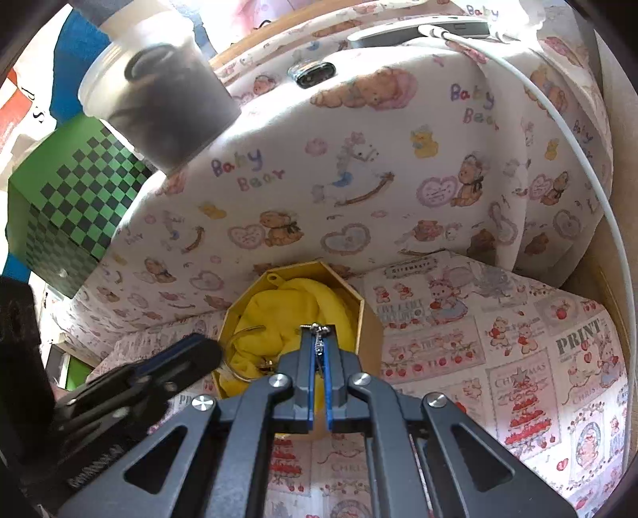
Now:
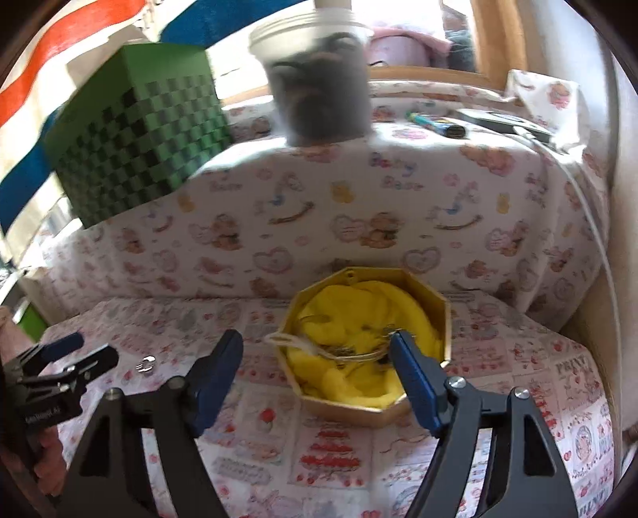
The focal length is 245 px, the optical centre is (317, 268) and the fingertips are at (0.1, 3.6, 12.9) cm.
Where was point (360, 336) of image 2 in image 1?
[293, 341]
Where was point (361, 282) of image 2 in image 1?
[286, 281]
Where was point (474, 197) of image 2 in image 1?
[364, 153]
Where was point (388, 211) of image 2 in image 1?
[269, 209]
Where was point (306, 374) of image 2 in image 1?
[233, 395]
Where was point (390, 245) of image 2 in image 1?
[299, 237]
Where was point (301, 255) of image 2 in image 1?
[223, 271]
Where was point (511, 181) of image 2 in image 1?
[421, 107]
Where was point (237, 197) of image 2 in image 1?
[145, 243]
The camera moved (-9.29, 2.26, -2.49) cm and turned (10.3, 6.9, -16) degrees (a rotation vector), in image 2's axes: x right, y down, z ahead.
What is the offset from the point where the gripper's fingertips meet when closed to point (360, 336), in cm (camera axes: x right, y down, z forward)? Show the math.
Match in image 1: (293, 341)
Lens distortion: small
Corrected for the turn = (293, 341) rotated by (-10.3, -6.9, 16) degrees = (232, 379)
Parallax in x = 232 − 360 = -128 px
Pixels from centre = 232 − 317 = -85 px
Depth = (focal length × move right − pixels from centre × move ahead) ÷ parallax = (245 × (-9.29) − (-85) × (-2.49)) ÷ (-128) = (-2276.05 − 211.65) ÷ (-128) = -2487.7 ÷ (-128) = 19.4 cm
Right of the camera ≈ 3.6 cm
Down from the camera ≈ 5.6 cm
From the fingertips = (right, down, depth) − fingertips = (3.6, 5.6, 19.4) − (0.1, 3.6, 12.9) = (3.5, 2.0, 6.5) cm
Would closing now pinch that exact spot? no
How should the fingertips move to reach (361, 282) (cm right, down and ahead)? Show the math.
Match in image 1: (286, 281)
Lens distortion: small
Corrected for the turn = (286, 281) rotated by (-10.3, -6.9, 16) degrees = (246, 313)
Parallax in x = 246 − 361 = -115 px
Pixels from centre = 246 − 317 = -71 px
Depth = (focal length × move right − pixels from centre × move ahead) ÷ parallax = (245 × (-9.29) − (-71) × (-2.49)) ÷ (-115) = (-2276.05 − 176.79) ÷ (-115) = -2452.84 ÷ (-115) = 21.3 cm
Right of the camera = (x − centre x) × depth ÷ focal length = (361 − 317) × 21.3 ÷ 245 = 3.8 cm
Down from the camera = (y − centre y) × depth ÷ focal length = (282 − 268) × 21.3 ÷ 245 = 1.2 cm
From the fingertips = (right, down, depth) − fingertips = (3.8, 1.2, 21.3) − (0.1, 3.6, 12.9) = (3.7, -2.4, 8.4) cm
Would closing now pinch that exact spot? no
